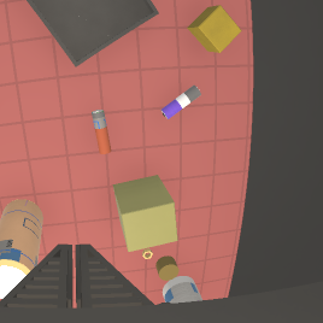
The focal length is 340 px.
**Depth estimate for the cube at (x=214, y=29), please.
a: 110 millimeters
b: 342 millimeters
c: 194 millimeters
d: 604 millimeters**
b

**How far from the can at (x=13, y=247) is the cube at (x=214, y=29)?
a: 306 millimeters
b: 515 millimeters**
a

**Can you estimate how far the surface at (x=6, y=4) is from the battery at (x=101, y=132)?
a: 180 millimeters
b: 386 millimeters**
a

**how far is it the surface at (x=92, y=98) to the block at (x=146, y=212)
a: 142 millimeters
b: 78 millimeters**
a

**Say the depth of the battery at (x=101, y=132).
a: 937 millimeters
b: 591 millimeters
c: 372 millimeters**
c

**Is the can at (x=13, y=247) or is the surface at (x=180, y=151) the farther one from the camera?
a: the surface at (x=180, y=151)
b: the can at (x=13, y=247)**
a

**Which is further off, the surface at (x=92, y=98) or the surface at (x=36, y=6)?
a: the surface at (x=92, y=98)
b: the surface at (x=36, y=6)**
a

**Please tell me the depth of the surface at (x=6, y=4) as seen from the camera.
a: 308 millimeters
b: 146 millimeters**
a

